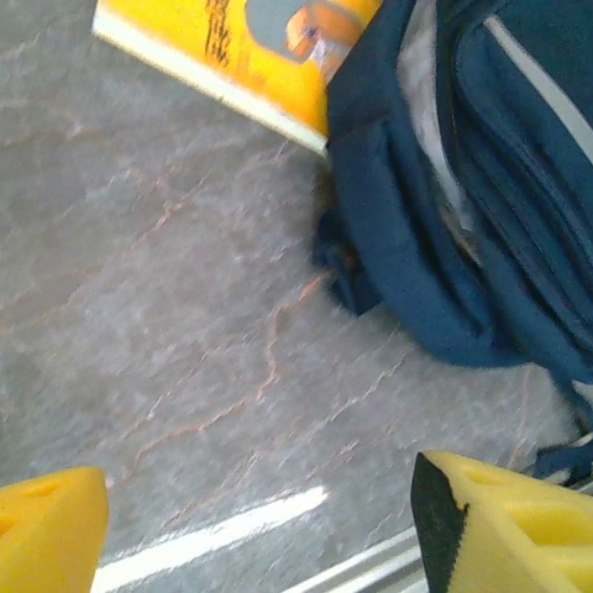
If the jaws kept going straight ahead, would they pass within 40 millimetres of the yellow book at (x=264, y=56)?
No
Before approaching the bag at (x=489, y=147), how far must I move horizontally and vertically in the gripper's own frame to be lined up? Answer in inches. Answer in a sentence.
In gripper coordinates, pointing the fingers straight at the bag at (x=489, y=147) calls for a shift of 5.2 inches right and 1.1 inches up.
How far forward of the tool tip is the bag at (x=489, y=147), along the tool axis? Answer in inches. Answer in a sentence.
The bag at (x=489, y=147) lies ahead of the gripper tips, along the gripper axis, by 8.7 inches.
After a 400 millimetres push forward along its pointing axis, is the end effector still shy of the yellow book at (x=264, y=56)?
No
